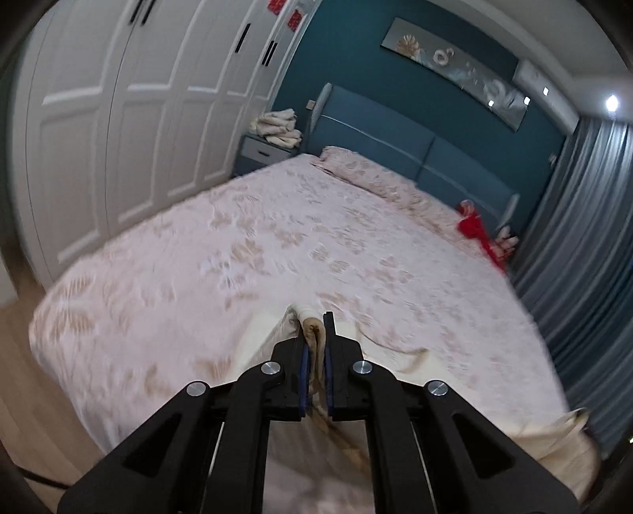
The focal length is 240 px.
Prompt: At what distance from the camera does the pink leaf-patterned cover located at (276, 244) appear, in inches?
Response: 25.0 in

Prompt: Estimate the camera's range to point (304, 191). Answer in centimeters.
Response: 103.0 cm

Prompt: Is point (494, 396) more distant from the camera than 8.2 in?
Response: yes

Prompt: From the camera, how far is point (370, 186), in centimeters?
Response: 147.3 cm

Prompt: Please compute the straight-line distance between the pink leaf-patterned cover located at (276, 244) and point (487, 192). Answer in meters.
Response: 1.927 m

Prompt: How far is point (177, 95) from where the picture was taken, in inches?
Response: 33.8 in

